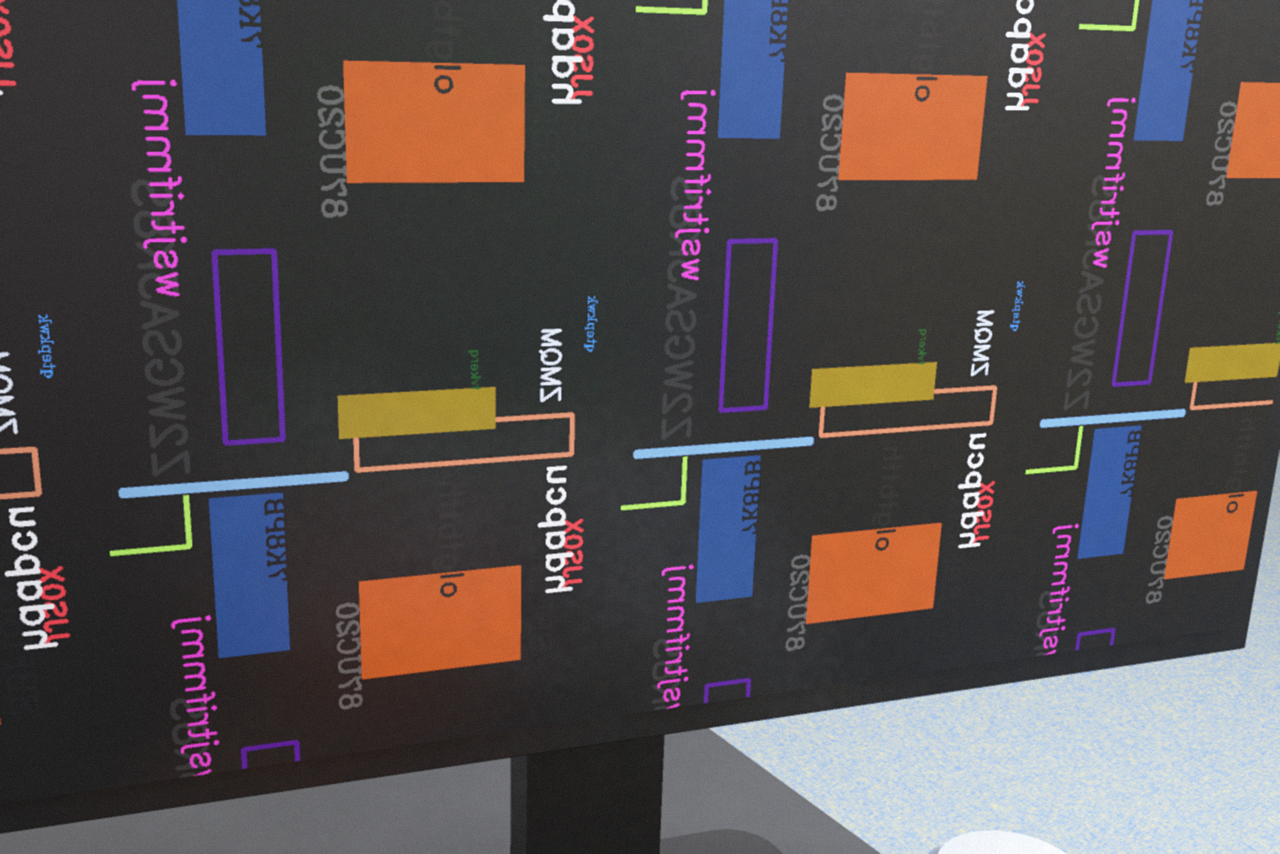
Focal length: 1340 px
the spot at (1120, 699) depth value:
2627 millimetres
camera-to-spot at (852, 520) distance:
507 millimetres
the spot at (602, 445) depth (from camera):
464 millimetres
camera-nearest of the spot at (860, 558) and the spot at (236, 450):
the spot at (236, 450)
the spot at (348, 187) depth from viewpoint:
411 millimetres
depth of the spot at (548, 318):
444 millimetres
